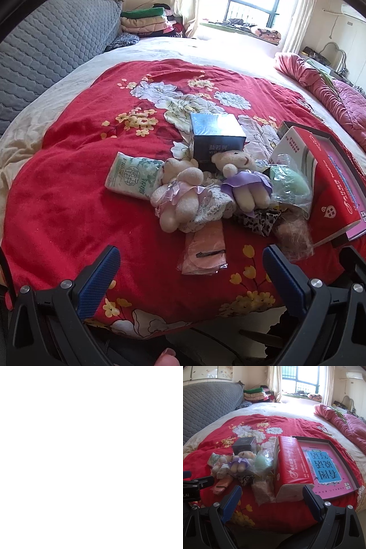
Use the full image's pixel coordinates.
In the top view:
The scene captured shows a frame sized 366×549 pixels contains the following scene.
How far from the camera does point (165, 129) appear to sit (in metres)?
0.321

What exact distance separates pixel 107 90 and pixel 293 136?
0.464 m

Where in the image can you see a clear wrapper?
(204, 249)

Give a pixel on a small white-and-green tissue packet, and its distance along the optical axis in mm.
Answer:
(130,176), 218 mm

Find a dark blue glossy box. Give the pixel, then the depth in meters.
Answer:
[217, 138], 0.229 meters

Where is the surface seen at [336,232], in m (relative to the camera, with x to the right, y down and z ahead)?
(0.189, 0.056, 0.143)

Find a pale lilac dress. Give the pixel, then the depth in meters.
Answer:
(179,193), 0.173 meters

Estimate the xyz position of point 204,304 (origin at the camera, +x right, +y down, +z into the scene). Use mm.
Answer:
(24, 142, 166)

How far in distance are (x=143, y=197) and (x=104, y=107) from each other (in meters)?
0.274

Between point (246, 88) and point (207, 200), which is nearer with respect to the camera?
point (207, 200)

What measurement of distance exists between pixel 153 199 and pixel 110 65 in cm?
72.2

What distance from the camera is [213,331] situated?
1.493 ft

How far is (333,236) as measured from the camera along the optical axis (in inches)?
6.09

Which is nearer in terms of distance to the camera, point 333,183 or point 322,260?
point 333,183

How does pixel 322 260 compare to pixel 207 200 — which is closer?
pixel 207 200

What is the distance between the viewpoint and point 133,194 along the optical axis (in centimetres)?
21.7

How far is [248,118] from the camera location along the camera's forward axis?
14.24 inches

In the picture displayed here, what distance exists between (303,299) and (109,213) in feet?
0.717

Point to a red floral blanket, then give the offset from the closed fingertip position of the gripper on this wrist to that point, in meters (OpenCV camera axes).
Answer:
(76,174), offset (-0.171, -0.061, 0.103)

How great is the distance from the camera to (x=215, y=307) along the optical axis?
0.555 ft

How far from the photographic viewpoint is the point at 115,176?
0.718ft

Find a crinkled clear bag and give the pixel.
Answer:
(289,183)

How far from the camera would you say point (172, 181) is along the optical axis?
0.685 feet
